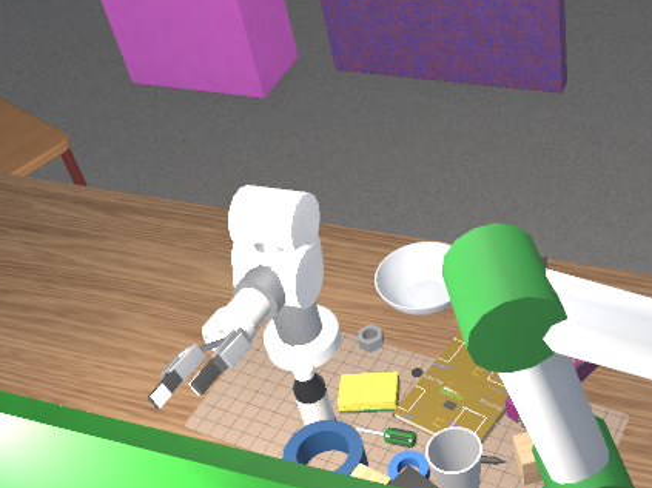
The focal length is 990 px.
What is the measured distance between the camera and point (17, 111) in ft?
8.81

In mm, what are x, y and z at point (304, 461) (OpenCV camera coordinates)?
(-31, 317, 1449)

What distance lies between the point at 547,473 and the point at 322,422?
1.232ft

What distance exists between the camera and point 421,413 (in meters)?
1.47

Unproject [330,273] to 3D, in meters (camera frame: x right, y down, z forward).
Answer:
(0.009, 0.052, 1.759)

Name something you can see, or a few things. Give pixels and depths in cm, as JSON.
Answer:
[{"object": "bowl", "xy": [413, 279], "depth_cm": 169.8}, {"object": "bottle", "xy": [312, 393], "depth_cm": 142.8}, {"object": "cup", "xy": [452, 457], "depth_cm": 137.1}, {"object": "sponge", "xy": [369, 393], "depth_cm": 150.0}]

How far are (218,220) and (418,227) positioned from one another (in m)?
0.94

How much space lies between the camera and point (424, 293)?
166.9 cm

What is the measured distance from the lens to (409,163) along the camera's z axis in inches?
117.02

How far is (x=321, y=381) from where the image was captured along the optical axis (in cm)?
143.8

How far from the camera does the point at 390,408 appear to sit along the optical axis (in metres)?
1.50

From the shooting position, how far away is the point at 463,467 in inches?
54.32

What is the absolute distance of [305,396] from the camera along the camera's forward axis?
1.43 m

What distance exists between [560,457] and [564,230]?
5.167ft

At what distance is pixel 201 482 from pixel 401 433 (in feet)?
2.24
